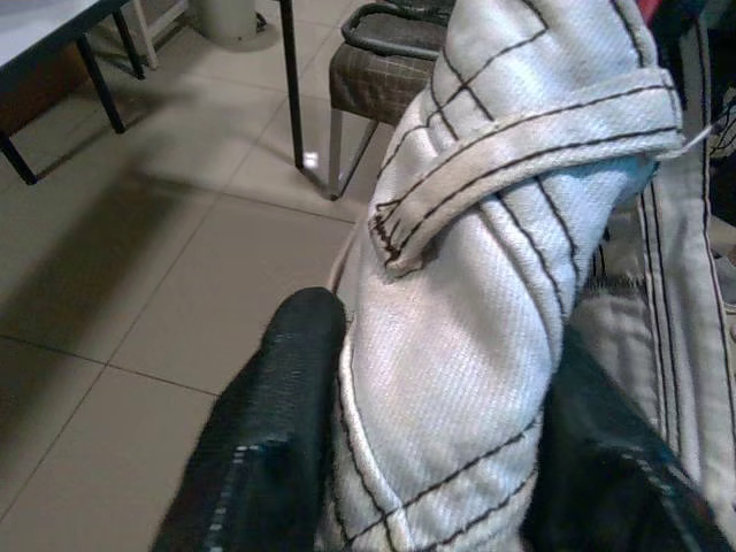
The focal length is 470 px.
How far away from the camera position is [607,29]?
6.6 cm

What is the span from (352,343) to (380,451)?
0.061 ft

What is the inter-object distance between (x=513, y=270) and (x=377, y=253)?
0.028 metres

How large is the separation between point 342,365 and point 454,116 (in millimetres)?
50

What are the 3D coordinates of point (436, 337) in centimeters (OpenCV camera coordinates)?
(0.9, 0.8, 6.4)

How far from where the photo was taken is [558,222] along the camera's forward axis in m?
0.062

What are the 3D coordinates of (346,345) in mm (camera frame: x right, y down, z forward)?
(-4, 11, 74)

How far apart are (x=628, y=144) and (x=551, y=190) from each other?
1.2 centimetres

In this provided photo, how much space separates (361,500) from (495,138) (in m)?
0.053

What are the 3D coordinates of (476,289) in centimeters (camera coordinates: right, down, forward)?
(1.4, 0.2, 6.2)

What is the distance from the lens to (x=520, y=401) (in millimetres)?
57

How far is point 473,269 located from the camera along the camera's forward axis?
6.2cm

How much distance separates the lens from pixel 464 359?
0.060m

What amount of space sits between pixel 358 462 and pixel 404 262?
0.101 feet

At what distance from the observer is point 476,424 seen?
56 millimetres

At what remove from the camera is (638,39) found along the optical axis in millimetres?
67

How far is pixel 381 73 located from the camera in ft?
2.882

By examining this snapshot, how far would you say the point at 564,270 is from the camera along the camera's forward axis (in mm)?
62

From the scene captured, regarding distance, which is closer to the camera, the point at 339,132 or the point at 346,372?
the point at 346,372

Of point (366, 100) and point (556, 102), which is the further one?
point (366, 100)

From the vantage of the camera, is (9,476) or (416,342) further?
(9,476)
